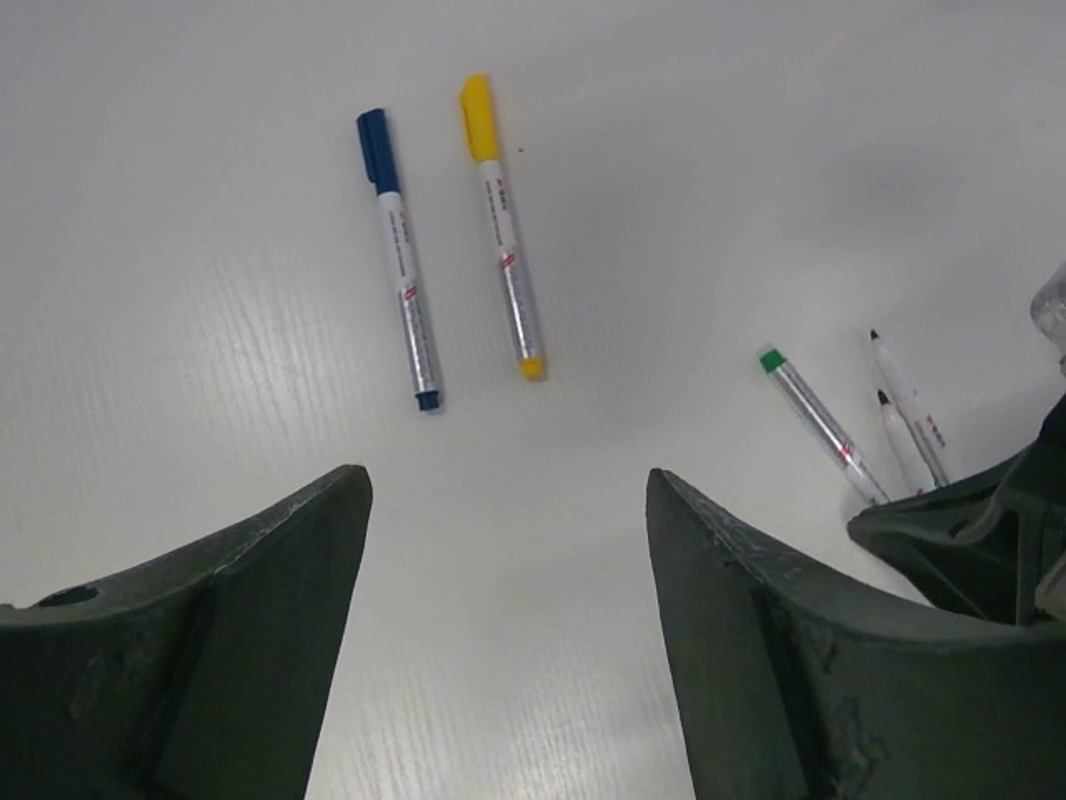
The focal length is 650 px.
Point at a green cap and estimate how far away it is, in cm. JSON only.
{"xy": [772, 359], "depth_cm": 29.0}
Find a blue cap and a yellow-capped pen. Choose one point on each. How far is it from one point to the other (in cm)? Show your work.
Blue cap: pixel (372, 124), depth ≈ 29.3 cm
Yellow-capped pen: pixel (475, 99), depth ≈ 29.5 cm
Difference in the image plane ≈ 4.8 cm
Depth difference = 29.5 - 29.3 = 0.2 cm
Straight-line distance = √(difference in the image plane² + depth difference²) = √(4.8² + 0.2²) = 4.8 cm
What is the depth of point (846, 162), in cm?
30.0
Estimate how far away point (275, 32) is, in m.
0.307
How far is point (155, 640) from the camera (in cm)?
6.6
